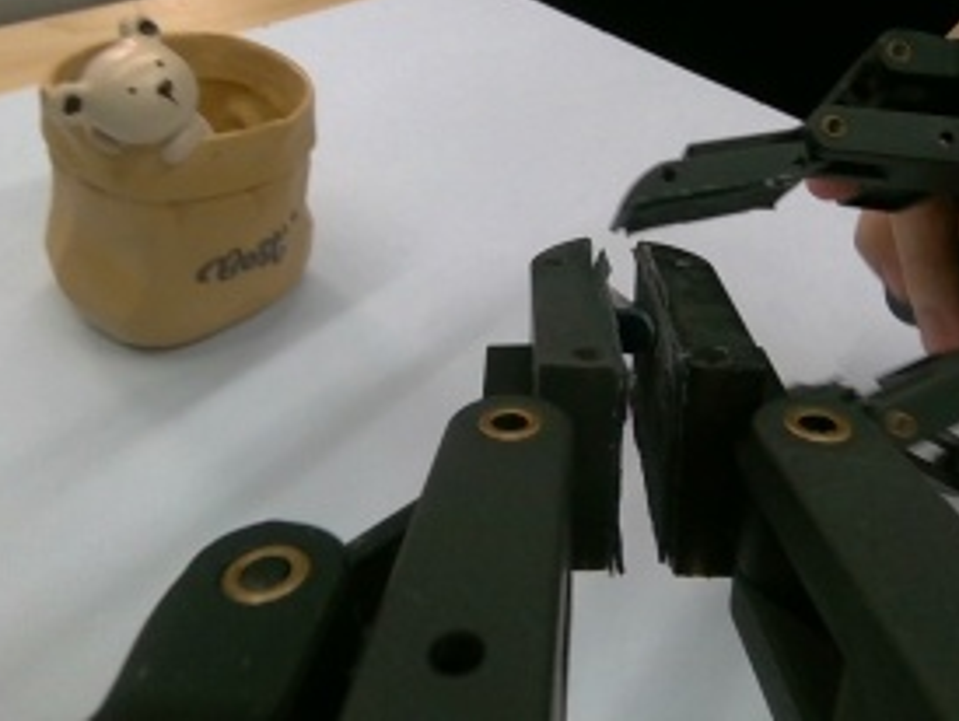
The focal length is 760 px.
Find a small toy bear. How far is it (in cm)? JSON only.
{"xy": [127, 99], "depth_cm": 18.8}
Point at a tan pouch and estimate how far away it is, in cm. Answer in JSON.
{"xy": [176, 239], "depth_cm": 22.4}
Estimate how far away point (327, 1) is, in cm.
53.5
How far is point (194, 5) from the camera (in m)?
0.490
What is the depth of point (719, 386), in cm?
8.0
